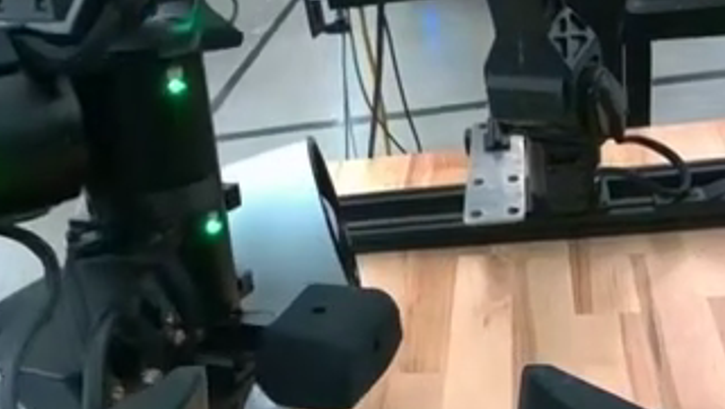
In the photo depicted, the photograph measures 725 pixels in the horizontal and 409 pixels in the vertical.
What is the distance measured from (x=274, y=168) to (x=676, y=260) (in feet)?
1.047

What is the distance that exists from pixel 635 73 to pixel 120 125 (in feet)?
2.716

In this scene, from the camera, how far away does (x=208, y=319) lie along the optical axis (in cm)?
29.3

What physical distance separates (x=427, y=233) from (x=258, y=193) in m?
0.238

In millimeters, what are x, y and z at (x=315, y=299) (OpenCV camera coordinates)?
(-21, 40, 305)

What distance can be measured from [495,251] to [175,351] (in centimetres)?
38.5

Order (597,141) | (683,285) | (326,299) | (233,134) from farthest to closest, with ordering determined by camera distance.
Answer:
1. (233,134)
2. (597,141)
3. (683,285)
4. (326,299)

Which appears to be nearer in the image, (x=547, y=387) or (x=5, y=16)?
(x=547, y=387)

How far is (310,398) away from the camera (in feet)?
0.897

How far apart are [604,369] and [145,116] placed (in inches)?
13.74

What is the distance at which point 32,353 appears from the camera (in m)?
0.257

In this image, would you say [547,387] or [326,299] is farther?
[326,299]

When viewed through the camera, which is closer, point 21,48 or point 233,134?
point 21,48

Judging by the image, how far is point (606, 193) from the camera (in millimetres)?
630

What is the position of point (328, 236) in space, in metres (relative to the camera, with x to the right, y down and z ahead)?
(-0.021, 0.019, 0.422)

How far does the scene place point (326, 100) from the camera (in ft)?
10.988

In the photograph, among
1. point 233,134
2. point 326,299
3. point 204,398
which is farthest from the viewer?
point 233,134

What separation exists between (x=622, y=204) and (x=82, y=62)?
1.568 feet

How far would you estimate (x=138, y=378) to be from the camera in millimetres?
258

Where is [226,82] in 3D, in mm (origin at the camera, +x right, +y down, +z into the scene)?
(-703, -621, 3764)

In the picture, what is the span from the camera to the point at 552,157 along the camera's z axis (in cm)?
60.2

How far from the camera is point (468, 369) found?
0.504 metres

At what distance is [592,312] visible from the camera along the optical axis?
53.2 cm
